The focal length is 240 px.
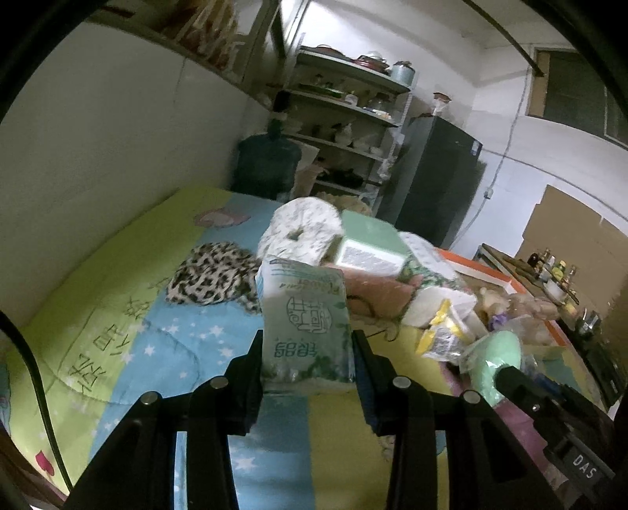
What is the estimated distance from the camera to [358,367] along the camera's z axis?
9.9 centimetres

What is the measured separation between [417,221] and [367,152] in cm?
73.8

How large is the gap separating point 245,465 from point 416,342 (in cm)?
18.8

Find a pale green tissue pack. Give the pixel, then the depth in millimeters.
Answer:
(306,322), 111 millimeters

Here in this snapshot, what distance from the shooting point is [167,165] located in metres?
0.342

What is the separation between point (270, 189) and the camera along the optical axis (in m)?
0.944

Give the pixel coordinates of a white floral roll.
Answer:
(302, 232)

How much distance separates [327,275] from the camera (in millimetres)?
139

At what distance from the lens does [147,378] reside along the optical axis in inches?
4.67

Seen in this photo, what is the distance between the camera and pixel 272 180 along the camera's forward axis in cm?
92.4

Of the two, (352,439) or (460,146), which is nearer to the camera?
(352,439)

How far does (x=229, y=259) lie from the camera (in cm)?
20.9

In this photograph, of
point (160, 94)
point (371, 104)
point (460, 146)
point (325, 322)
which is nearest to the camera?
point (325, 322)

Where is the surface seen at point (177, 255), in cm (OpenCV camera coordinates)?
(-14.7, -2.0, 23.4)

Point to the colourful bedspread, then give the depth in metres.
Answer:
[117, 306], 0.153 metres

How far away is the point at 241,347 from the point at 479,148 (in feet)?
7.543

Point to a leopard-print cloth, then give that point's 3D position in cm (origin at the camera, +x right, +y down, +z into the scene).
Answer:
(212, 279), at (-7.9, 0.4, 18.0)

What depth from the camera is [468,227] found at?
1928mm

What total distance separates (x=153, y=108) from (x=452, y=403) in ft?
1.411

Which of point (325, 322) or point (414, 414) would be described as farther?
point (325, 322)

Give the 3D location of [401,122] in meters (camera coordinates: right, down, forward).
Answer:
(0.736, -1.241, 1.595)
